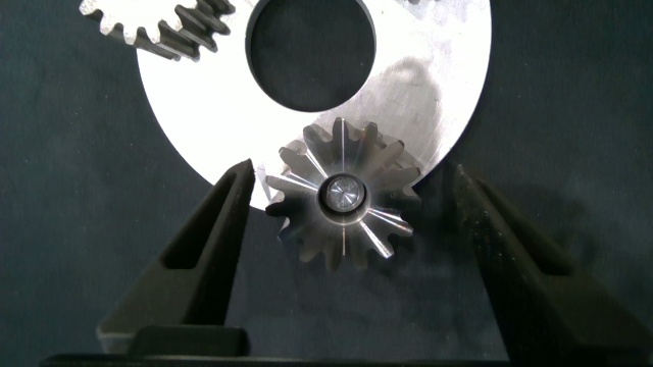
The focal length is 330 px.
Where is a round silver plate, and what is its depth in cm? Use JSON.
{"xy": [225, 123], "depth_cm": 13.7}
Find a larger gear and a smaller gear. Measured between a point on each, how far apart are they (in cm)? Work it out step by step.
Larger gear: pixel (345, 195), depth ≈ 11.0 cm
Smaller gear: pixel (166, 27), depth ≈ 10.6 cm
Difference in the image plane ≈ 7.9 cm
Depth difference = 11.0 − 10.6 = 0.4 cm
Straight-line distance = √(difference in the image plane² + depth difference²) = √(7.9² + 0.4²) = 7.9 cm
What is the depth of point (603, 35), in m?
0.134
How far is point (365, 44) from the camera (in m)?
0.136
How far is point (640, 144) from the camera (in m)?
0.139
